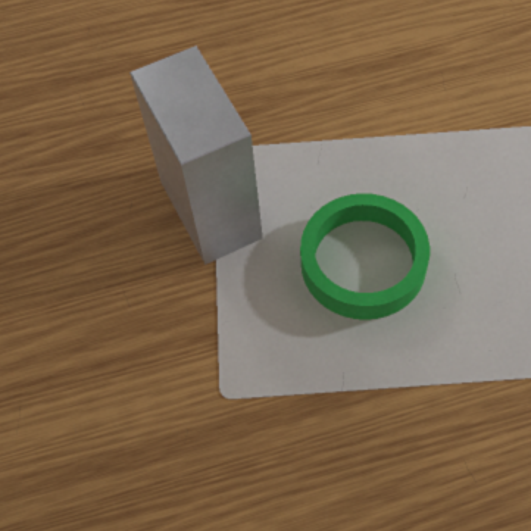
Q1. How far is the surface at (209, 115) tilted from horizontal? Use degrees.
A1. about 0°

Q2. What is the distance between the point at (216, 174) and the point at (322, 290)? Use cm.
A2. about 12 centimetres

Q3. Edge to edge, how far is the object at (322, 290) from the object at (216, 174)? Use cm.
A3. about 3 centimetres

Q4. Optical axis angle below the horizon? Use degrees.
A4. about 61°

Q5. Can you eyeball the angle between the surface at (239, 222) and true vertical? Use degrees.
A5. about 0°

